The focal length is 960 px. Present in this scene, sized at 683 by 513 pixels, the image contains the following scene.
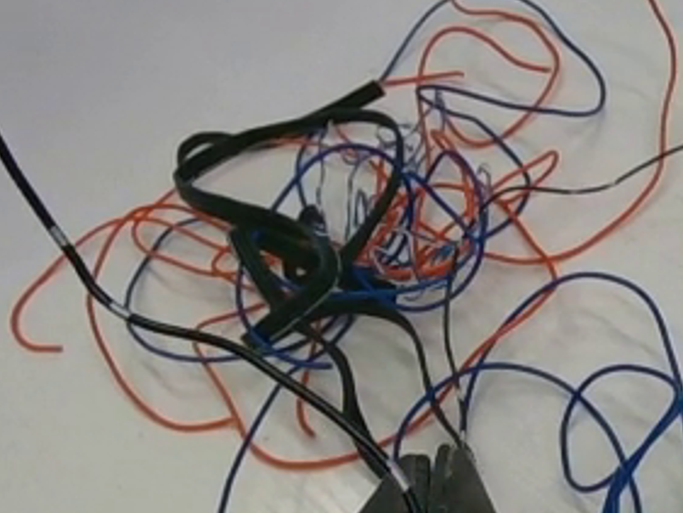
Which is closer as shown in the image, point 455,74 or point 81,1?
point 455,74

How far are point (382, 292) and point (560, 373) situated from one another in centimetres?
6.2

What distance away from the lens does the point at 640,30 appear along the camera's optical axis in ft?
1.270

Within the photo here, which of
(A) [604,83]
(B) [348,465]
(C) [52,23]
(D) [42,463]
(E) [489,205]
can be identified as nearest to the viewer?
(B) [348,465]

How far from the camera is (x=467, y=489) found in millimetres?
121

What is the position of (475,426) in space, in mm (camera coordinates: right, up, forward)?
(41, -52, 287)

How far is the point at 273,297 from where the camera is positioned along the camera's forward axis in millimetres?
274

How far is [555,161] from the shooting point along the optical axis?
351 millimetres

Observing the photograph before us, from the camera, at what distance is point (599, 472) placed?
10.49 inches

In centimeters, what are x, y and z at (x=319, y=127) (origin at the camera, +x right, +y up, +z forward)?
(-0.7, 5.0, 39.2)

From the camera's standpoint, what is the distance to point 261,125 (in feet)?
1.323

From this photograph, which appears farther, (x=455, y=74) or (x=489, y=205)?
(x=455, y=74)

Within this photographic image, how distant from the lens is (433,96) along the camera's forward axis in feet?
1.278

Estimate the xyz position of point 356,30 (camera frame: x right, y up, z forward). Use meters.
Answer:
(0.008, 0.097, 0.430)

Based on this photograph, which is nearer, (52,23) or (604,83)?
(604,83)

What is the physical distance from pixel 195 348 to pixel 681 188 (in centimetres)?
17.7

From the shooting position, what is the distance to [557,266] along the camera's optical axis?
0.319 m

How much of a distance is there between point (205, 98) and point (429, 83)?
0.096 meters

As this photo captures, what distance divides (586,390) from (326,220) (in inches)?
4.73

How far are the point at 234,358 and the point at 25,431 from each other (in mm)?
73

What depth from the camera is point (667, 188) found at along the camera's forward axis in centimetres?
33.0

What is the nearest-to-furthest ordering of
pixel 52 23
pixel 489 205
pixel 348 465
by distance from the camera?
pixel 348 465
pixel 489 205
pixel 52 23

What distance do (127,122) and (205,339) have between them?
13.3 centimetres
